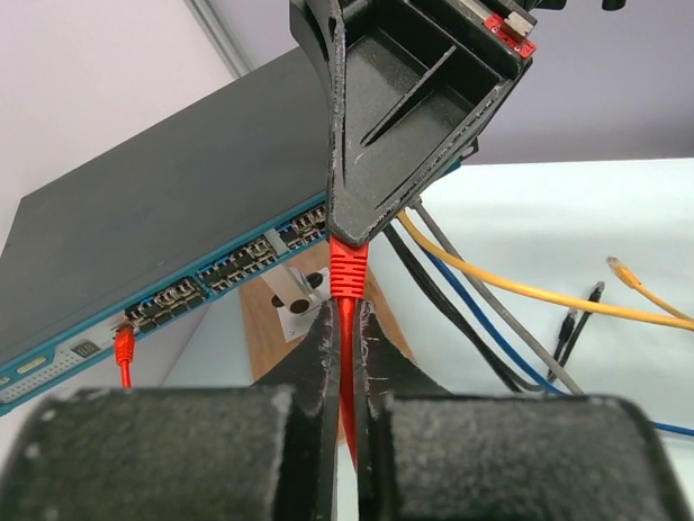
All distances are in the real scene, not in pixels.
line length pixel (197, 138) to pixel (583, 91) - 539 millimetres
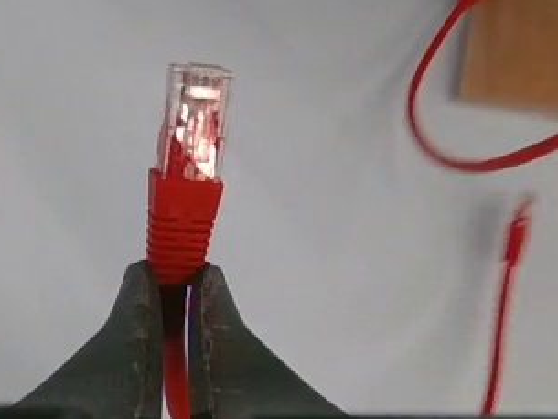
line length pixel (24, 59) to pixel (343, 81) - 219 millimetres
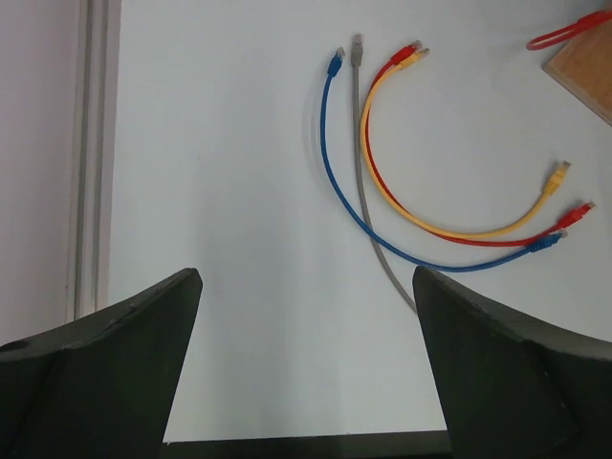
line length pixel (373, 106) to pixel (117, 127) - 313 millimetres
